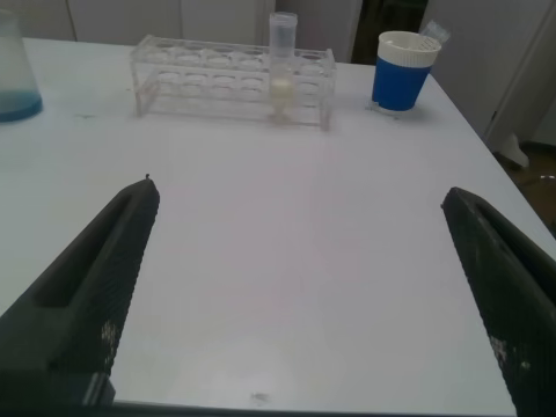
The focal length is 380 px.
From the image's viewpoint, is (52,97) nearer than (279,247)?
No

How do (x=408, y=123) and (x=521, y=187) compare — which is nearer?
(x=408, y=123)

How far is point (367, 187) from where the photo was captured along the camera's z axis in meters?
0.388

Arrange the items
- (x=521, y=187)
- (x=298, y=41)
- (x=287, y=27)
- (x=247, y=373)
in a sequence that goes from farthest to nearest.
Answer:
(x=521, y=187) → (x=298, y=41) → (x=287, y=27) → (x=247, y=373)

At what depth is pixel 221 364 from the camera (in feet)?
0.764

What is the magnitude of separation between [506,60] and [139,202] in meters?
1.678

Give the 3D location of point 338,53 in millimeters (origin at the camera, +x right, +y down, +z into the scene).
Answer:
(195, -496, 1214)

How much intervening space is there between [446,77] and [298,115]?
1290mm

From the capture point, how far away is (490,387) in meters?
0.236

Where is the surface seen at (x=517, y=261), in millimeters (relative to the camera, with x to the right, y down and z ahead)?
(54, 12, 85)

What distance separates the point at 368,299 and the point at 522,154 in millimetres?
1759

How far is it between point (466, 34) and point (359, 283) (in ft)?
4.823

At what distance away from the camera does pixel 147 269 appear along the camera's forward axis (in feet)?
0.933

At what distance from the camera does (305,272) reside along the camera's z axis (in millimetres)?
295

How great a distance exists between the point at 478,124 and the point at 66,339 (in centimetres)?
179.1

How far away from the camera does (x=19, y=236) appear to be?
298 mm

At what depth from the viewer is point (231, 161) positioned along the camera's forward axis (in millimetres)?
402

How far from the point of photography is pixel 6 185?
1.133 ft

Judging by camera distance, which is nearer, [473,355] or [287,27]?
[473,355]

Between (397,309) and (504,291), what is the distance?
202mm

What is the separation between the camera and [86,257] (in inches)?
3.28

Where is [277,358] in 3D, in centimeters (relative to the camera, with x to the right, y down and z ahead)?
(0.0, 9.6, 23.9)

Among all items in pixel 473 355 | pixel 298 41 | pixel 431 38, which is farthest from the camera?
pixel 298 41
